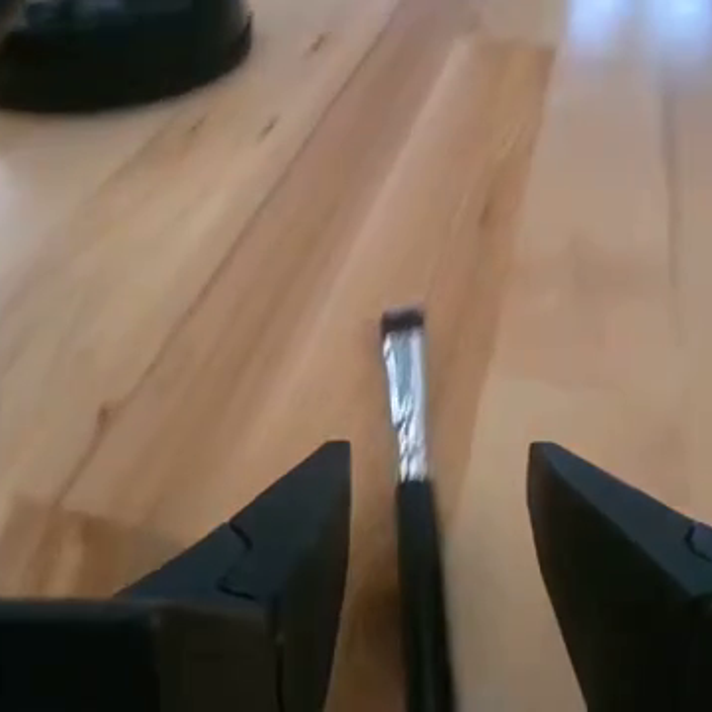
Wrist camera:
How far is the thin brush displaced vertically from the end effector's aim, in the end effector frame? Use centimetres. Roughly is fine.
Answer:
3 cm down.
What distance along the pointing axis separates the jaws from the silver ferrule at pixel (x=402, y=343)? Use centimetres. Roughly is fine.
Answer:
6 cm.
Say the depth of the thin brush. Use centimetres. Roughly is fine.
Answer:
11 cm.
